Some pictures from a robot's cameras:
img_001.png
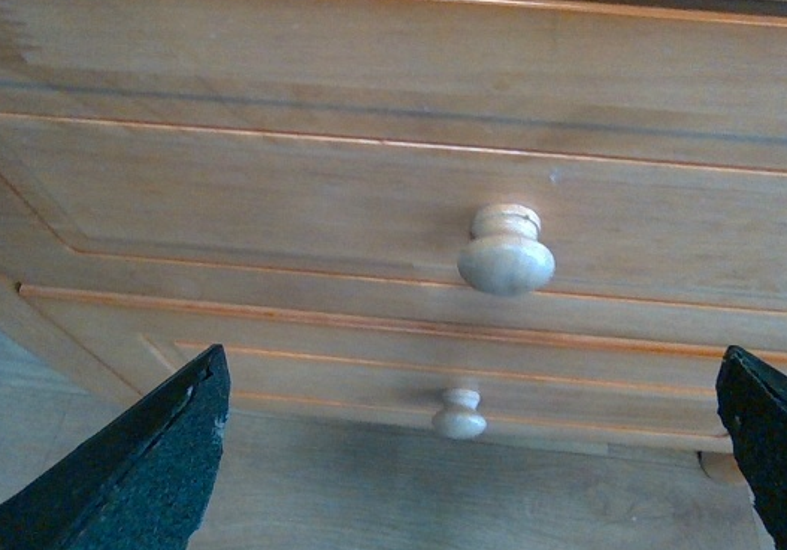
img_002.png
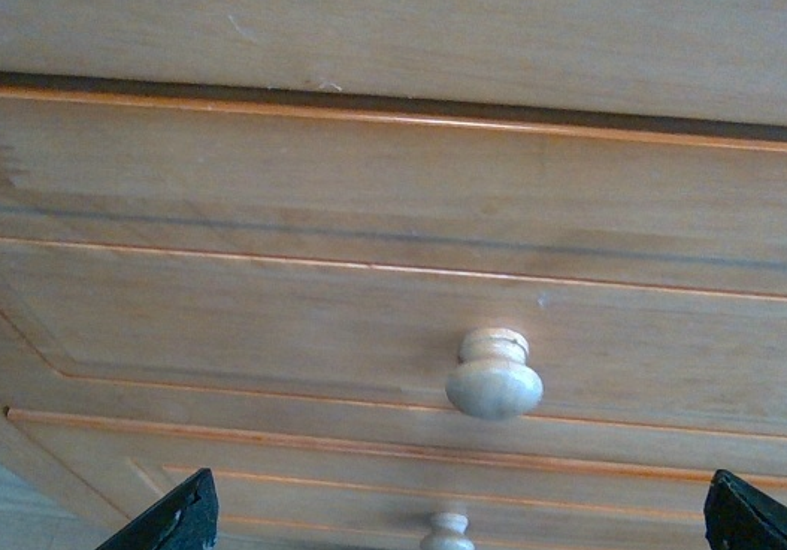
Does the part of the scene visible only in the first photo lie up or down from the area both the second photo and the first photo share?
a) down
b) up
a) down
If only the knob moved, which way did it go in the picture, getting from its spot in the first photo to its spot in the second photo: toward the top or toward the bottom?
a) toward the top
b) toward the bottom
b) toward the bottom
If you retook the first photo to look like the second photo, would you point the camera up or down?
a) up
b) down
a) up
